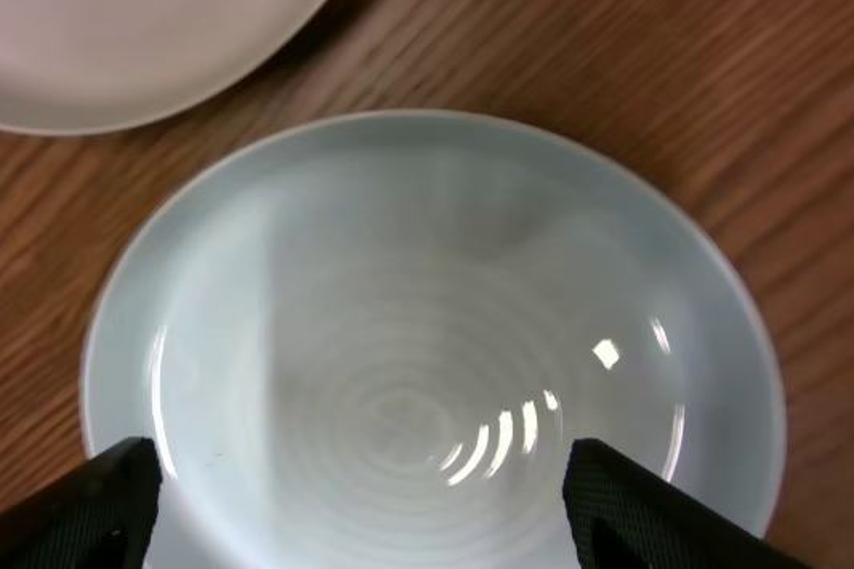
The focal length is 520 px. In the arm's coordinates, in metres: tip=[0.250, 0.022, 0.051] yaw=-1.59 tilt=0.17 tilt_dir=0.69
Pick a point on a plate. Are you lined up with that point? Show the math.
Plate: at (417, 298)
Spot straight below the gripper: (378, 334)
Offset right in the picture ≈ 0.011 m
Offset up in the picture ≈ 0.011 m
Picture right, in the arm's axes = (cos(yaw), sin(yaw)) = (cos(-1.59), sin(-1.59)) = (-0.019, -1.000)
Picture up, in the arm's axes = (-sin(yaw), cos(yaw)) = (1.000, -0.019)
Move = offset right × picture right + offset up × picture up = 0.011 × (-0.019, -1.000) + 0.011 × (1.000, -0.019) = (0.011, -0.011) m
Target = tip + move = (0.250, 0.022) + (0.011, -0.011) = (0.261, 0.011) m
Length of the move = √(0.011² + (-0.011)²) = 0.016 m
Lined up (within 0.02 m)? 0.016 < 0.02, so yes
